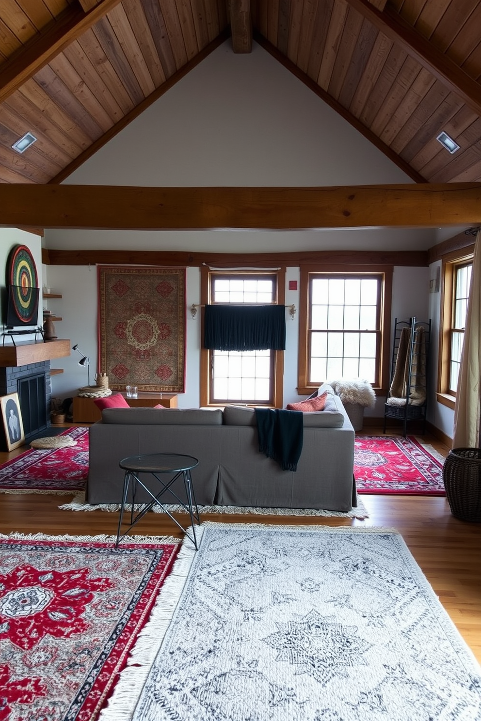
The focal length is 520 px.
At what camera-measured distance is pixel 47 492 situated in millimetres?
4352

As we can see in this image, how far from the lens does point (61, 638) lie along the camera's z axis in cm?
241

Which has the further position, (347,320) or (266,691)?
(347,320)

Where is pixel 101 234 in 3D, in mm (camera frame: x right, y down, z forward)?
(-1991, -1804, 7395)

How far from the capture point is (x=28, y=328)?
6.54 meters

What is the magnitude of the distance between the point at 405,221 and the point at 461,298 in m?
2.39

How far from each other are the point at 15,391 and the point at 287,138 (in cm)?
459

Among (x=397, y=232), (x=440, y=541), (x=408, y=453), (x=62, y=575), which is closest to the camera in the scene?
(x=62, y=575)

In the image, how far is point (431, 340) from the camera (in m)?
6.88

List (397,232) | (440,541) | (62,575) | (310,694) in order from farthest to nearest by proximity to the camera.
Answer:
(397,232) → (440,541) → (62,575) → (310,694)

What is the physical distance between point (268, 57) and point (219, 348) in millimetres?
3781

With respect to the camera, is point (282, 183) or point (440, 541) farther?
point (282, 183)

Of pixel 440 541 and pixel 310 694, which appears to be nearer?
pixel 310 694

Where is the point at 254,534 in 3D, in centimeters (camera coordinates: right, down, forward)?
(10, 120, 356)

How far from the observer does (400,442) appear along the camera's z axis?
20.8 ft

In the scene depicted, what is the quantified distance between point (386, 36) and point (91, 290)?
4918 mm

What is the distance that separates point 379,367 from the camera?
7305 millimetres

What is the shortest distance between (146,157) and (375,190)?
3648 millimetres

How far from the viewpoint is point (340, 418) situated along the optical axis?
4.03 metres

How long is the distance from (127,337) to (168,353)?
623mm

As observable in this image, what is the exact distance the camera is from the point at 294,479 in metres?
4.03

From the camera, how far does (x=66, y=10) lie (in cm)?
426

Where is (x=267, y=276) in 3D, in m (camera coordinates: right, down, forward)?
(0.39, -1.19, 7.38)
